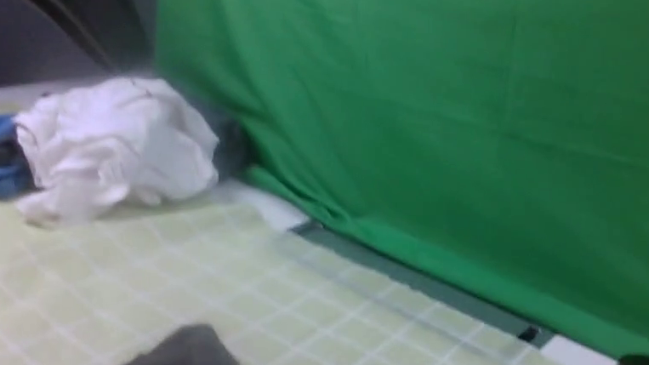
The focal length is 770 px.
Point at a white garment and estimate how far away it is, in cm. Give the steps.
Pixel: (111, 148)
Endpoints: (30, 165), (208, 125)
Span in pixels = sqrt((208 - 30)^2 + (165 - 125)^2) = 182 px
True span: about 19.1 cm
Distance = focal length * true span / span in pixels = 770 * 19.1 / 182 = 80.8 cm
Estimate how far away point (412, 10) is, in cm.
77.9
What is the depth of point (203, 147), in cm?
87.9
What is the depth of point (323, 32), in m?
0.848
